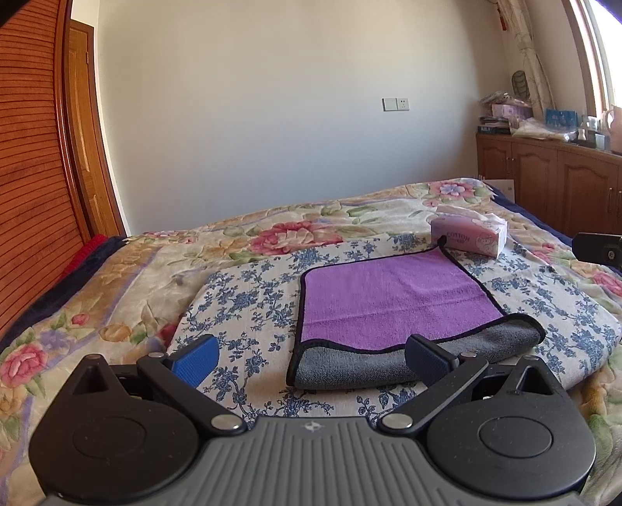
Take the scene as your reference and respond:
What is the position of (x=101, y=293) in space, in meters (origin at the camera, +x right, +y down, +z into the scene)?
(-0.520, 0.059, 0.568)

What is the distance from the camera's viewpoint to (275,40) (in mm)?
1329

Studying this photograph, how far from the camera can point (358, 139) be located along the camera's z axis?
163.6 cm

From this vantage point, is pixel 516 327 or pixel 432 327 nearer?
pixel 516 327

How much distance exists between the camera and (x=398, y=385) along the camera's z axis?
0.275 m

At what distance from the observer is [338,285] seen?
48.3cm

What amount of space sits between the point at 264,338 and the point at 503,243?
505mm

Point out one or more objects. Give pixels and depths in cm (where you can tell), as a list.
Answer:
- purple towel [389,296]: 42.6 cm
- pink tissue pack [469,232]: 51.2 cm
- blue-flowered cloth [249,296]: 50.5 cm
- floral bedspread [117,273]: 65.4 cm
- wardrobe [31,175]

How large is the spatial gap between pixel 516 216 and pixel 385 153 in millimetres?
1135

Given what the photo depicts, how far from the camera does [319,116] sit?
1.568 m

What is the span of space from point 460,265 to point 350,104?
1455mm

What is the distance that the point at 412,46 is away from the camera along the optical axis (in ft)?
4.480

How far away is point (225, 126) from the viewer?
154.7 centimetres

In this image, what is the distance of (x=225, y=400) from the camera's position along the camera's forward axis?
0.286 m

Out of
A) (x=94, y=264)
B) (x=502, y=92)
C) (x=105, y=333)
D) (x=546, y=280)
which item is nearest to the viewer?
(x=546, y=280)

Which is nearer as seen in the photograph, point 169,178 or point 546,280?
point 546,280

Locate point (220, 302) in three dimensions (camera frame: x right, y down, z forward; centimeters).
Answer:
(-16.8, 5.9, 50.1)

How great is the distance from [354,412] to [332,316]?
16.7cm
